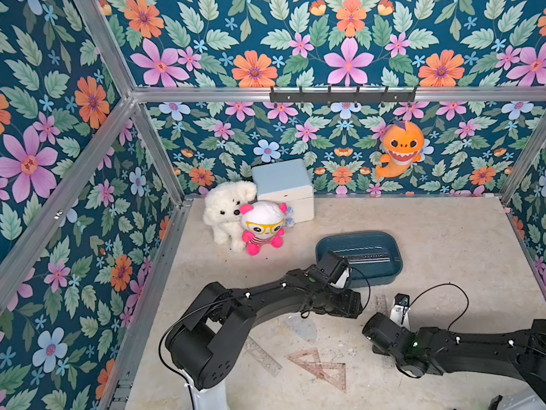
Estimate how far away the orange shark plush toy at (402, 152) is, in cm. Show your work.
Edges: (384, 148), (420, 155)
Actual span: about 10.8 cm
Span in the image = sqrt((420 - 384)^2 + (155 - 148)^2) = 37 px
Focal length: about 340 px
Depth = focal length * actual span / span in the image = 340 * 10.8 / 37 = 99.2 cm
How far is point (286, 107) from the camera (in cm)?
100.9
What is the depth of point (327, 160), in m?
1.154
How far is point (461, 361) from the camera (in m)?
0.570
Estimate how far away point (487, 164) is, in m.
1.166
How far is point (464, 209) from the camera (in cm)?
118.9
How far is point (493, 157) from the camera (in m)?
1.144
